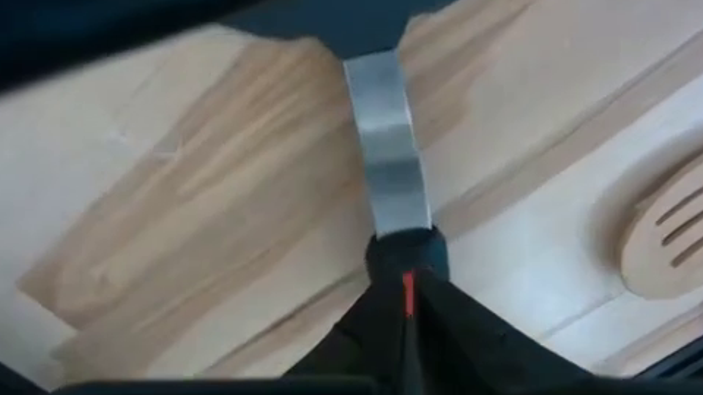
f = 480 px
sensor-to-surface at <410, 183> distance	14 cm
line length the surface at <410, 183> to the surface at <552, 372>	9 cm
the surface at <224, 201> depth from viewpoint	16 cm
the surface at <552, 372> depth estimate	6 cm
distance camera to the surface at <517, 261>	19 cm
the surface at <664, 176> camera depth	18 cm
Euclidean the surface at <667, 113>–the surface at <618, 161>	2 cm
